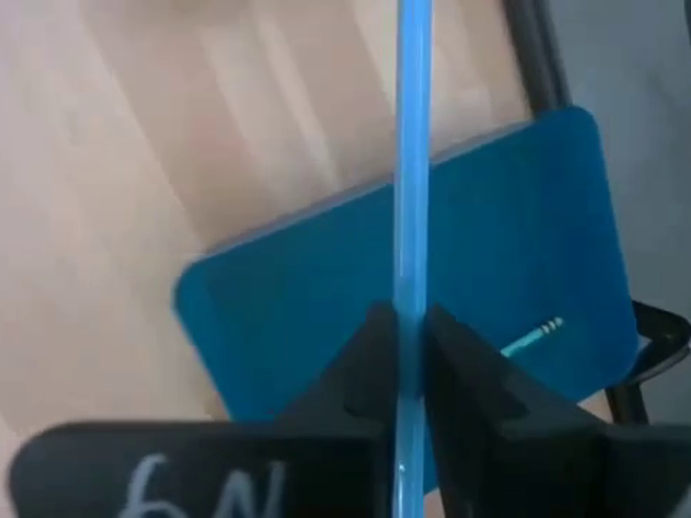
> Camera-to-pale blue pencil at (408, 158) range? In centimeters, please. No need to be exact. Return JSON.
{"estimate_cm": 10}
> distance from camera to the blue bin at (482, 259)? In centimeters, please. No need to be exact. Return JSON.
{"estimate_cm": 34}
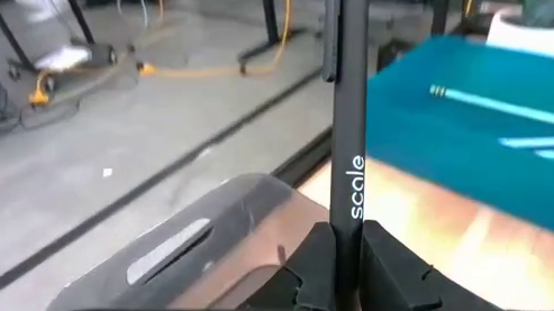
> Camera-to-black pen at (345, 104) range? In centimeters, please. No need to be exact. Return JSON.
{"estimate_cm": 10}
> distance from camera to the white lettering at (356, 212)? In centimeters, please. No need to be exact. Return JSON.
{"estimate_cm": 10}
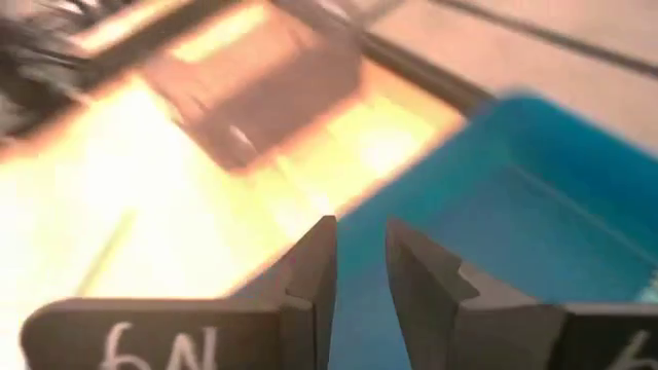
> Camera-to-blue bin at (514, 206) range? In centimeters, please. No need to be exact. Return JSON.
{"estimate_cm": 25}
> distance from camera to the spot at (411, 238)? In centimeters, please. No need to be exact. Return JSON.
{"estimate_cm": 9}
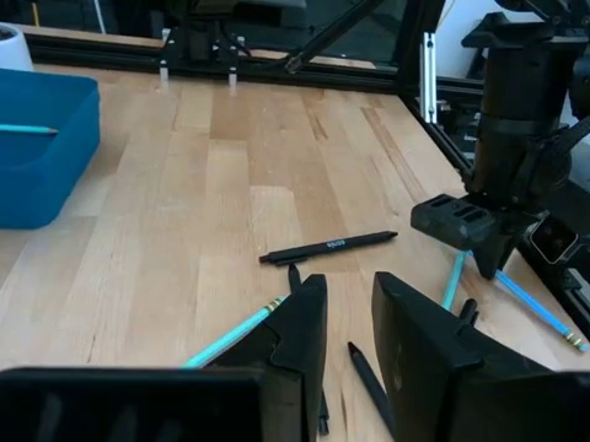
> Camera-to-spot at (293, 91) range? In centimeters, please. No need to be exact. Return JSON.
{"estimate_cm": 67}
> distance from camera to the blue tray at (36, 184)? In centimeters, please. No need to be exact. Return JSON.
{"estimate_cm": 32}
